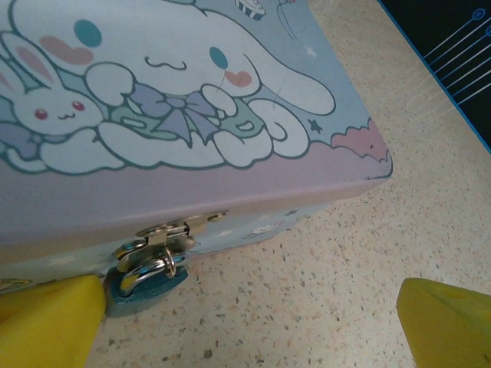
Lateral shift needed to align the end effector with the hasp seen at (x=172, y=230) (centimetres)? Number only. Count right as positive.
-1.8
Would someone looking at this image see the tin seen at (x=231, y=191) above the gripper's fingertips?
yes
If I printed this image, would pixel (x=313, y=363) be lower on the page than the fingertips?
yes
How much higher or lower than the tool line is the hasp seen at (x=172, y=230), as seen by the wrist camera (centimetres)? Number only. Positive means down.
-3.1
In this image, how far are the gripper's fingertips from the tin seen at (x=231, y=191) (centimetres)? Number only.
4.2
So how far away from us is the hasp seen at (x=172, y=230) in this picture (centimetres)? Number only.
7.1
